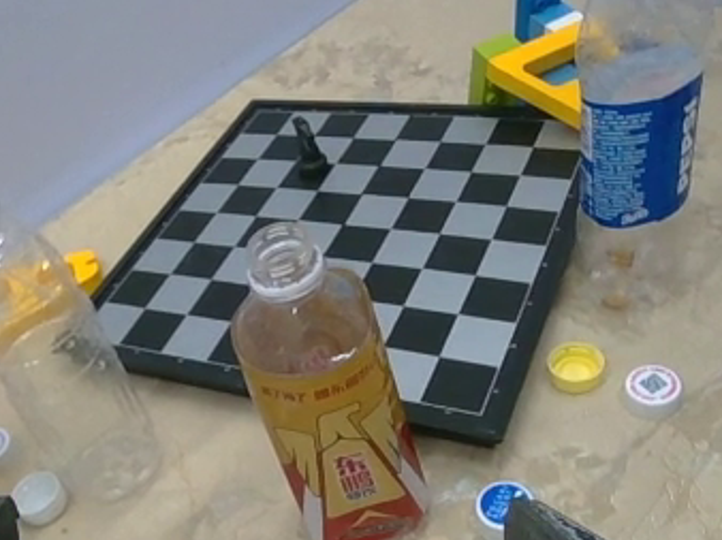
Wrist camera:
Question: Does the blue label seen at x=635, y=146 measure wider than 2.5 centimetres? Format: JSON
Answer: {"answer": true}

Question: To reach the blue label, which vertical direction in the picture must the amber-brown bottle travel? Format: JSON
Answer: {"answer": "up"}

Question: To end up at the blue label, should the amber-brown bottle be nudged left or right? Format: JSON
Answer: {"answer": "right"}

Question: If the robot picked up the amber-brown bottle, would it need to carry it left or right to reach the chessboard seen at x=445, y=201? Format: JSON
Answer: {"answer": "right"}

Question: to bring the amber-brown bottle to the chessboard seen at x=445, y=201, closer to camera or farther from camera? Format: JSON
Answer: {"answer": "farther"}

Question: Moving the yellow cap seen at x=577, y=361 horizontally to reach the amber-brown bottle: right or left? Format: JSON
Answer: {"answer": "left"}

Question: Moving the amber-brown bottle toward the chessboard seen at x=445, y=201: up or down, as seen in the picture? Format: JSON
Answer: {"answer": "up"}

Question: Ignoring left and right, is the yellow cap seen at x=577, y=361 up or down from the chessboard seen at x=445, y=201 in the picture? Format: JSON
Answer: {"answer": "down"}

